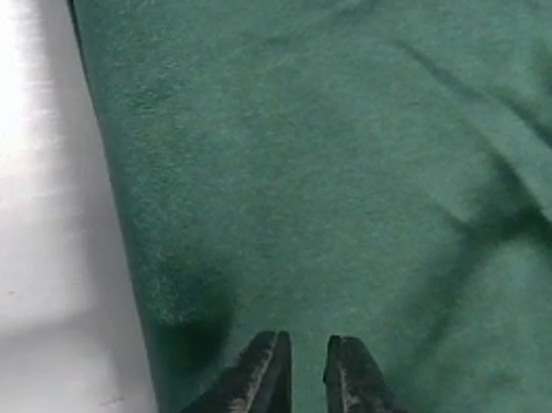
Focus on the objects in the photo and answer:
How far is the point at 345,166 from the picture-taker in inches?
7.38

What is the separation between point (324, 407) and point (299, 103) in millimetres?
72

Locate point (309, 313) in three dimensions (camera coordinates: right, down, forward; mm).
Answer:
(8, 25, 190)

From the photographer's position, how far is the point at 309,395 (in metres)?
0.193

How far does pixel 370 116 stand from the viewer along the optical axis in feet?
0.617

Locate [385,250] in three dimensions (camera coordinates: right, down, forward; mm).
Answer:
(26, 11, 196)

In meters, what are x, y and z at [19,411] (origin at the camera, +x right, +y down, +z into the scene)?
(-0.052, 0.042, 0.168)

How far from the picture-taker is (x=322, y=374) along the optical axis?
0.636 ft

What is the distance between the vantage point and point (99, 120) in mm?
163

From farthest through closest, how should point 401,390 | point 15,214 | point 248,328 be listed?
point 401,390 → point 248,328 → point 15,214

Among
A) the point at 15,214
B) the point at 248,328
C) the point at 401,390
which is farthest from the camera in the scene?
the point at 401,390

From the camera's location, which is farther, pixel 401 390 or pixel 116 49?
pixel 401 390

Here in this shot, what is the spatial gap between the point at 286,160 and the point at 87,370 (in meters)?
0.061

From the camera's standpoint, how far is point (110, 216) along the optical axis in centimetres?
17.0

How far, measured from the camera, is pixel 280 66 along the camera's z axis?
17.7 cm

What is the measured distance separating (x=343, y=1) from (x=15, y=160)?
0.251ft

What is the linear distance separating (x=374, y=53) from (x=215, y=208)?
51 mm

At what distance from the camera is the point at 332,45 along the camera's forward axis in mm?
182

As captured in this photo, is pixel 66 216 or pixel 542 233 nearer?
pixel 66 216

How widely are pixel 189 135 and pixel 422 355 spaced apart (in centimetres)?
8.5

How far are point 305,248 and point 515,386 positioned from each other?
83 millimetres

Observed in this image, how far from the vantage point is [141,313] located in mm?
173

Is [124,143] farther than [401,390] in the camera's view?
No
